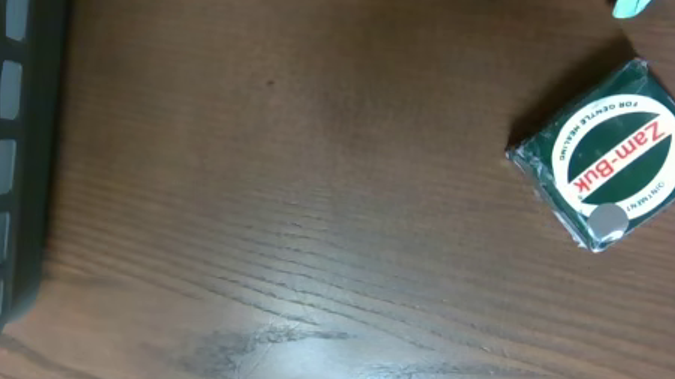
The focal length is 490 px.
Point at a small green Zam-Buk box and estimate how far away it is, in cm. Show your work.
Position in the image: (620, 155)
Edges: (573, 104), (654, 213)
Span in the image = sqrt((654 - 573)**2 + (213 - 104)**2) = 136 px
Actual span ~ 6.1 cm
Depth = focal length * actual span / span in the image = 490 * 6.1 / 136 = 22.0 cm
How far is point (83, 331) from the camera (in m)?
0.306
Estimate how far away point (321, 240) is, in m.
0.270
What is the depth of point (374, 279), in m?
0.268
